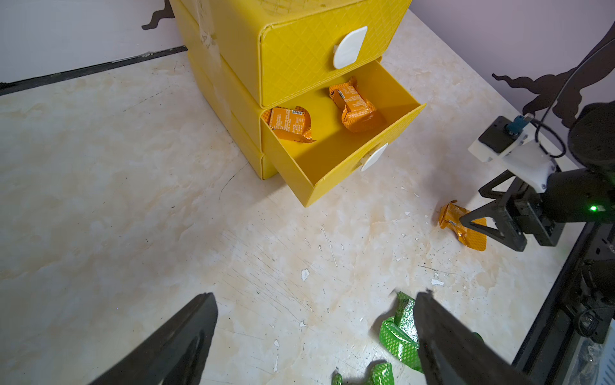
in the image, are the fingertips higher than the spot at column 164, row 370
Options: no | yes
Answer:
yes
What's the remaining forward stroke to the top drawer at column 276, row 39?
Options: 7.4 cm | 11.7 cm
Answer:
11.7 cm
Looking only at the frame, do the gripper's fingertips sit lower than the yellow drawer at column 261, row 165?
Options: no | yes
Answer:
yes
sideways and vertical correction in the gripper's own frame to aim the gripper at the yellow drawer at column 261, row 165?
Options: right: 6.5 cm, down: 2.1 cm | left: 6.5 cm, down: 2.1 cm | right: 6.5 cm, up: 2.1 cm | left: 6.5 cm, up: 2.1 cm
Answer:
left: 6.5 cm, down: 2.1 cm
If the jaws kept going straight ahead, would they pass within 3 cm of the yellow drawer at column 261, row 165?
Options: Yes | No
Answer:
No
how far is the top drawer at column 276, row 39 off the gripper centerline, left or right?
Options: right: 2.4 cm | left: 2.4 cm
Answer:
left: 2.4 cm
